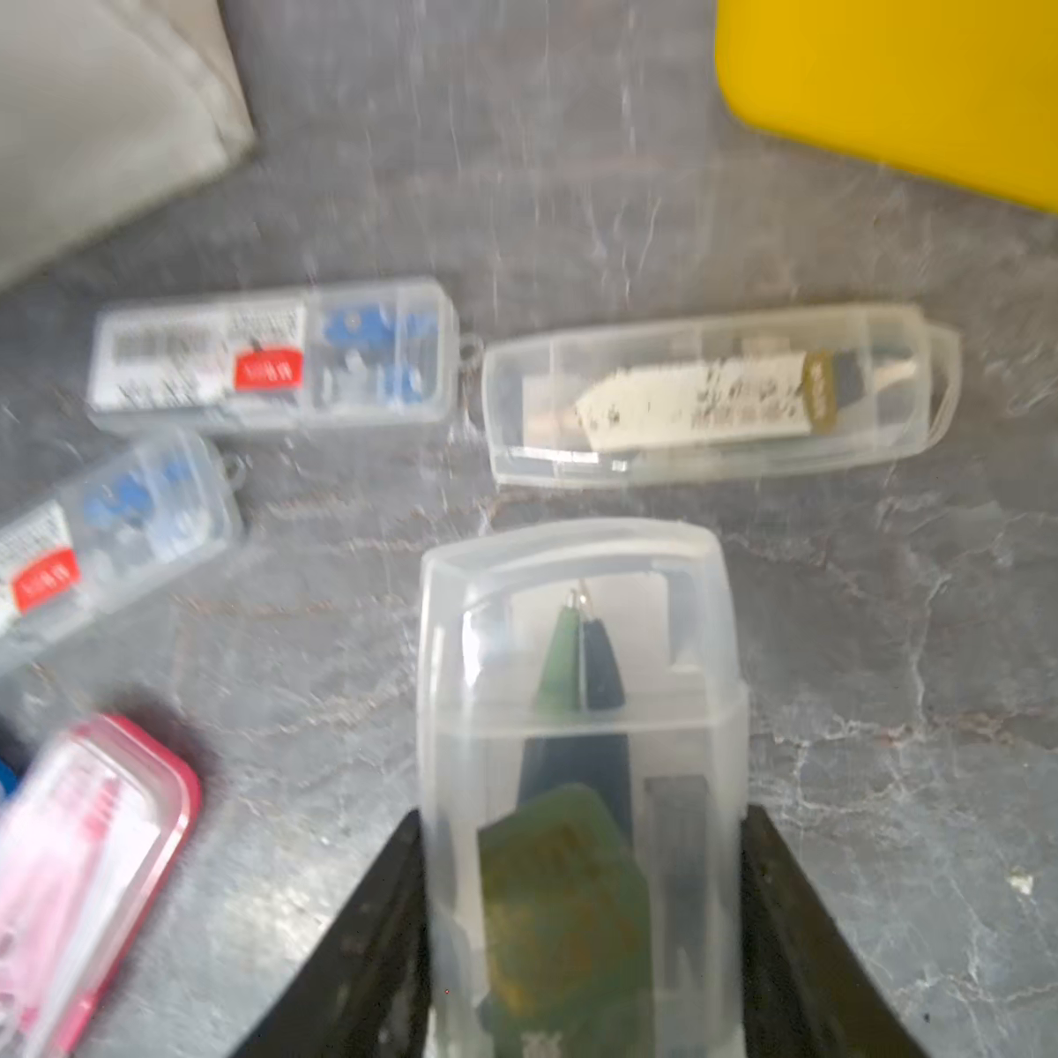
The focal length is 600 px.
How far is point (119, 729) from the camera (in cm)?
19.0
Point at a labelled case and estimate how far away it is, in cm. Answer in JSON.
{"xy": [143, 519], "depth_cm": 19.2}
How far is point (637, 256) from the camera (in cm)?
20.1
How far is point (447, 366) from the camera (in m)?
0.191
